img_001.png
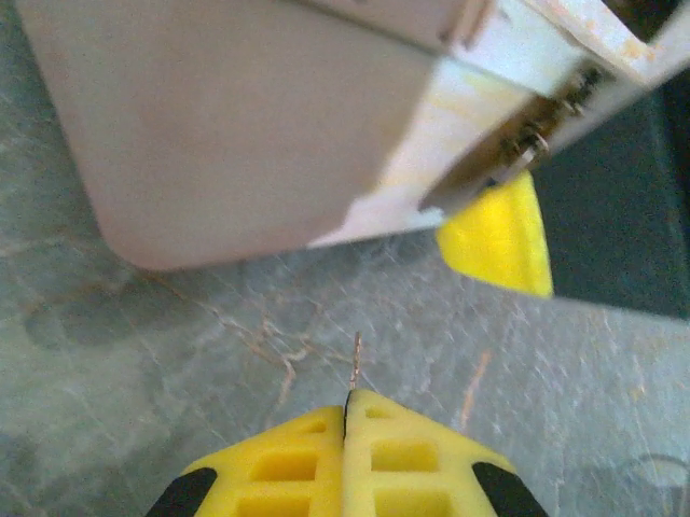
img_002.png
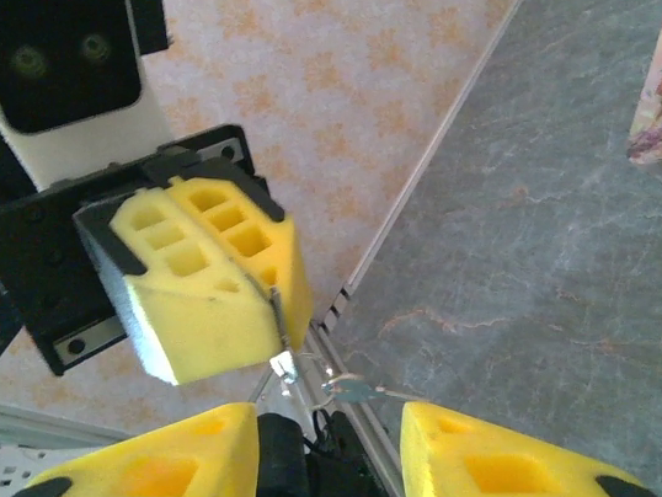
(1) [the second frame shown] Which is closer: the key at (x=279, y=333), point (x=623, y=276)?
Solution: key at (x=279, y=333)
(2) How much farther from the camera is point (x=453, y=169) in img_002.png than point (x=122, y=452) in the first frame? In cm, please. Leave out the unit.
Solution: 44.8
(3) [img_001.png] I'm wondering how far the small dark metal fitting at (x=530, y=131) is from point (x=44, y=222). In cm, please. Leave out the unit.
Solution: 15.5
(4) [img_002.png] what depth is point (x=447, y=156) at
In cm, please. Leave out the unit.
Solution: 58.9
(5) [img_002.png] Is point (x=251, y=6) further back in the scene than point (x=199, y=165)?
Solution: yep
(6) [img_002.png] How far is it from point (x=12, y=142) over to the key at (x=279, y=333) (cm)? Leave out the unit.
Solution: 10.3
